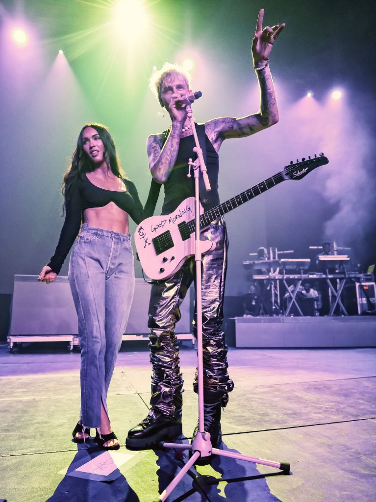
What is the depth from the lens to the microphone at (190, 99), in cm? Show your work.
Edges: (176, 106), (202, 93)
Real span across the line of sight ~ 14.1 cm
Span in the image = sqrt((202 - 176)**2 + (106 - 93)**2) = 29 px
Focal length ~ 330 px
Distance from the camera = focal length * real span / span in the image = 330 * 14.1 / 29 = 160.4 cm
